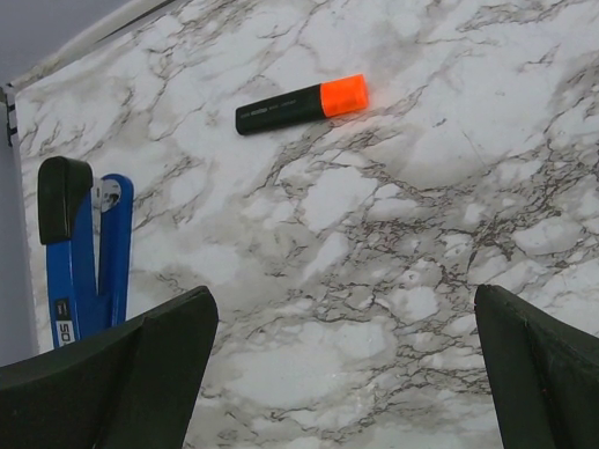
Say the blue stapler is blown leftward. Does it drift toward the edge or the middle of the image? The edge
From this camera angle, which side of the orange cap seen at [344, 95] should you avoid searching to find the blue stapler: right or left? Right
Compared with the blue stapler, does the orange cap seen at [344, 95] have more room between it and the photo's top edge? No
